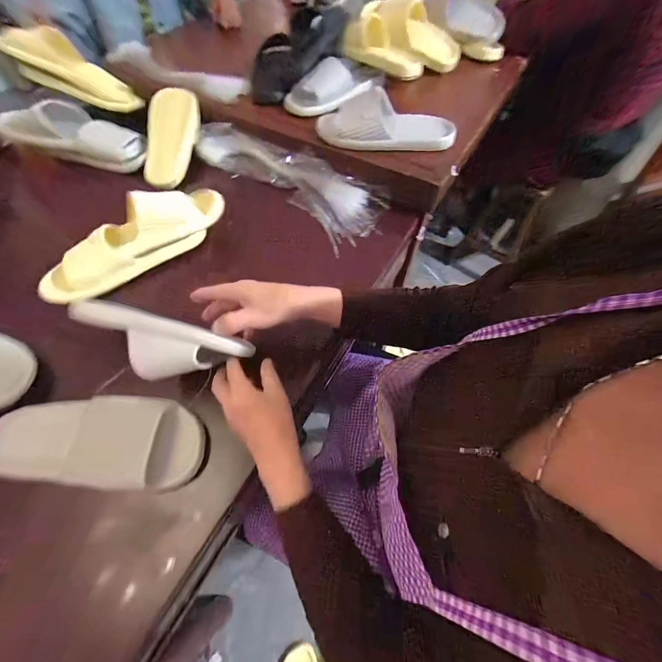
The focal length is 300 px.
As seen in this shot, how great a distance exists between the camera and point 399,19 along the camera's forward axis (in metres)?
0.711

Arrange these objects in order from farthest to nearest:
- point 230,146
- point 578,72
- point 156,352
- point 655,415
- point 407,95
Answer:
point 578,72
point 407,95
point 230,146
point 156,352
point 655,415

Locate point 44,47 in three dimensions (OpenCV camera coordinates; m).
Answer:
(-0.621, -0.615, 0.652)

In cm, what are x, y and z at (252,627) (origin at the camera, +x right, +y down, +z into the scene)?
(-24.6, 92.9, 94.2)

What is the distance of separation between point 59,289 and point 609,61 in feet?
5.226

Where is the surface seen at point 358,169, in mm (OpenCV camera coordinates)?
(54, -313, 582)

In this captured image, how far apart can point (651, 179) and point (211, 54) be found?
68.71 inches

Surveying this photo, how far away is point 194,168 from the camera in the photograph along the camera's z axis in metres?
0.691

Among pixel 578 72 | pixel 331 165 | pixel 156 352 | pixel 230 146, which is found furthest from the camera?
pixel 578 72

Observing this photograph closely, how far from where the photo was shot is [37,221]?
0.722 meters

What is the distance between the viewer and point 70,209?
0.755m

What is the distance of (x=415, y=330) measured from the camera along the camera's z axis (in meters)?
0.611

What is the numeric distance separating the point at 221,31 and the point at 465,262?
4.439 ft

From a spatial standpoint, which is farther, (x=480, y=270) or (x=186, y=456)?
(x=480, y=270)

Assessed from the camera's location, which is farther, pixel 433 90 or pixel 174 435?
pixel 433 90

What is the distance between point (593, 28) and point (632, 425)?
4.357ft

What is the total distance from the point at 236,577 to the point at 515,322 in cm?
124.2

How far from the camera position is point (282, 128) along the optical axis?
0.622 m

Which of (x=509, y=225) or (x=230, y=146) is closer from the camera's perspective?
(x=230, y=146)

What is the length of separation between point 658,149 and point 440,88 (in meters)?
0.975

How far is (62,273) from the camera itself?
1.574ft

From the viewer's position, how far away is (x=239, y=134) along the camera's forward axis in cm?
64.5

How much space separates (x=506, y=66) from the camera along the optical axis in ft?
2.792
